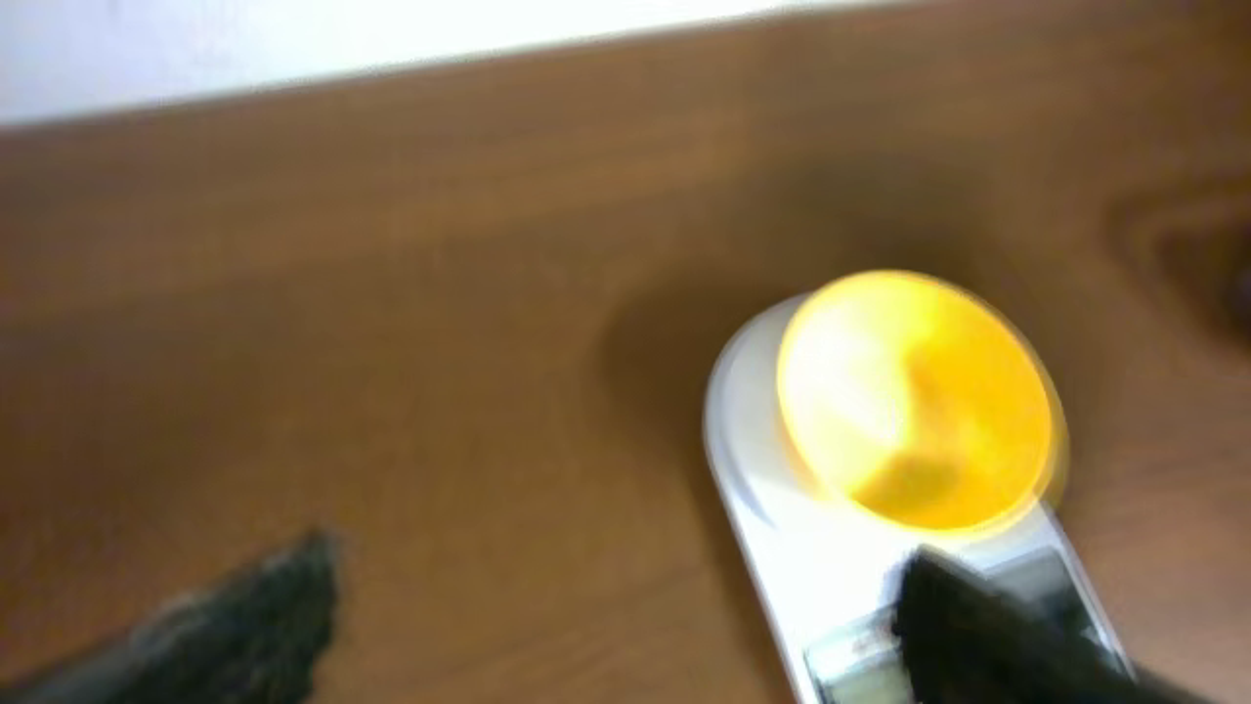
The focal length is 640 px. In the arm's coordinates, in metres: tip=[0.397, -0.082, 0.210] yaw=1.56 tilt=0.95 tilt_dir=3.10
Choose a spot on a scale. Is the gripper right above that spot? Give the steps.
Scale: at (823, 554)
Going straight down, the gripper lands at: (600, 657)
Offset right in the picture ≈ 0.101 m
Offset up in the picture ≈ 0.043 m
Picture right, in the arm's axes = (cos(yaw), sin(yaw)) = (cos(1.56), sin(1.56)) = (0.011, 1.000)
Picture up, in the arm's axes = (-sin(yaw), cos(yaw)) = (-1.000, 0.011)
Move = offset right * picture right + offset up * picture up = 0.101 * (0.011, 1.000) + 0.043 * (-1.000, 0.011) = (-0.042, 0.101) m
New position = tip + move = (0.397, -0.082) + (-0.042, 0.101) = (0.355, 0.019) m
Length of the move = sqrt((-0.042)^2 + 0.101^2) = 0.109 m
Lined up (within 0.02 m)? 0.109 >= 0.02, so no
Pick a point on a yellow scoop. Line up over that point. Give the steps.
Yellow scoop: at (923, 419)
Going straight down, the gripper lands at: (600, 657)
Offset right in the picture ≈ 0.157 m
Offset up in the picture ≈ 0.107 m
Picture right, in the arm's axes = (cos(yaw), sin(yaw)) = (cos(1.56), sin(1.56)) = (0.011, 1.000)
Picture up, in the arm's axes = (-sin(yaw), cos(yaw)) = (-1.000, 0.011)
Move = offset right * picture right + offset up * picture up = 0.157 * (0.011, 1.000) + 0.107 * (-1.000, 0.011) = (-0.105, 0.158) m
New position = tip + move = (0.397, -0.082) + (-0.105, 0.158) = (0.292, 0.076) m
Length of the move = sqrt((-0.105)^2 + 0.158^2) = 0.190 m
Lined up to begin with (within 0.02 m)? 0.190 >= 0.02, so no
